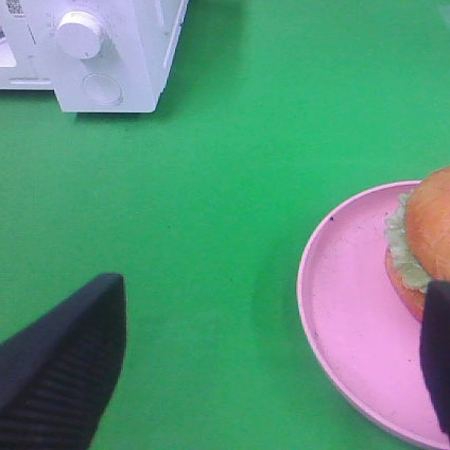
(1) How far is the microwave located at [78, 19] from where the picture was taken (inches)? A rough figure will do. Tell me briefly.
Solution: About 17 inches from the camera.
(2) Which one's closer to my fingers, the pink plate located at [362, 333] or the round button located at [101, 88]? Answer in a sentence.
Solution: Closer one's the pink plate.
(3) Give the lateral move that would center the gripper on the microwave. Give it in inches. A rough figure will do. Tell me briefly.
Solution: 6 inches left, roughly.
